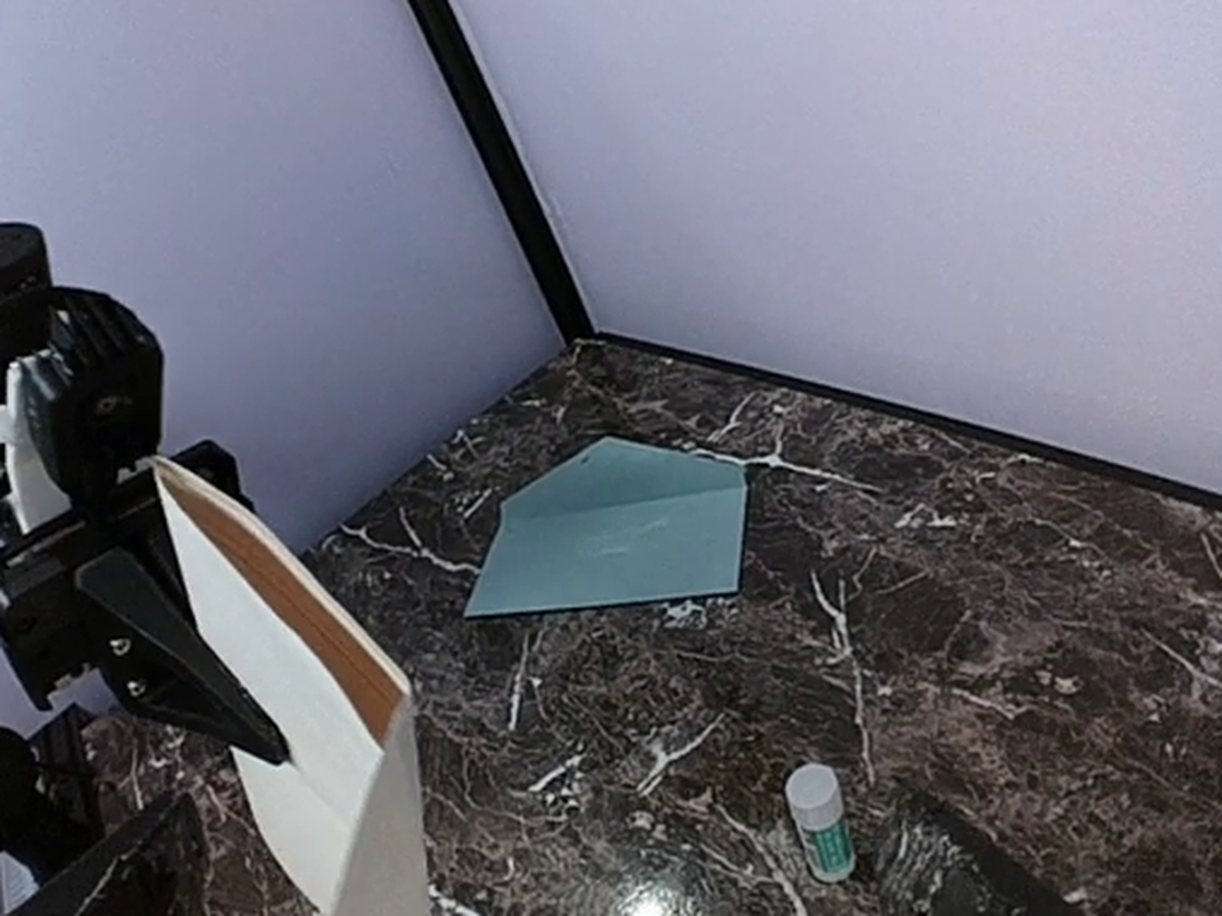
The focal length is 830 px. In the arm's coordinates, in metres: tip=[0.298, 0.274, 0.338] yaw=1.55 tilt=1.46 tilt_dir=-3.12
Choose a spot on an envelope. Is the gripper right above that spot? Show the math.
Envelope: pixel (365, 852)
Where the gripper would land: below the picture
Gap right in the picture ≈ -0.040 m
Gap up in the picture ≈ 0.016 m
Picture right, in the arm's axes = (cos(yaw), sin(yaw)) = (cos(1.55), sin(1.55)) = (0.021, 1.000)
Picture up, in the arm's axes = (-sin(yaw), cos(yaw)) = (-1.000, 0.021)
Move = gap right * picture right + gap up * picture up = -0.040 * (0.021, 1.000) + 0.016 * (-1.000, 0.021) = (-0.017, -0.040) m
New position = tip + move = (0.298, 0.274) + (-0.017, -0.040) = (0.281, 0.234) m
Length of the move = sqrt((-0.017)^2 + (-0.040)^2) = 0.043 m
Lined up (within 0.02 m)? 0.043 >= 0.02, so no
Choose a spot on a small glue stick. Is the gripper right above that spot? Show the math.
Small glue stick: pixel (815, 803)
Where the gripper would land: below the picture
Gap right in the picture ≈ 0.034 m
Gap up in the picture ≈ 0.131 m
Picture right, in the arm's axes = (cos(yaw), sin(yaw)) = (cos(1.55), sin(1.55)) = (0.021, 1.000)
Picture up, in the arm's axes = (-sin(yaw), cos(yaw)) = (-1.000, 0.021)
Move = gap right * picture right + gap up * picture up = 0.034 * (0.021, 1.000) + 0.131 * (-1.000, 0.021) = (-0.130, 0.037) m
New position = tip + move = (0.298, 0.274) + (-0.130, 0.037) = (0.168, 0.311) m
Length of the move = sqrt((-0.130)^2 + 0.037^2) = 0.135 m
Lined up (within 0.02 m)? 0.135 >= 0.02, so no
